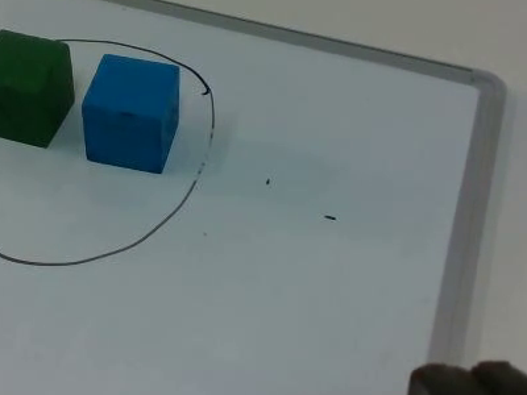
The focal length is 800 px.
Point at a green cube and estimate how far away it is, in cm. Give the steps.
Pixel: (19, 86)
Endpoints: (9, 139), (32, 36)
Apparent size = √((32 − 9)² + (139 − 36)²) = 106 px
True size ≈ 6.7 cm
Distance from the camera = focal length × true size / apparent size = 800 × 6.7 / 106 = 50.6 cm
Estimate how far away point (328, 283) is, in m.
0.449
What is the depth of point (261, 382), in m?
0.406
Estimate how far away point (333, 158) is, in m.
0.514
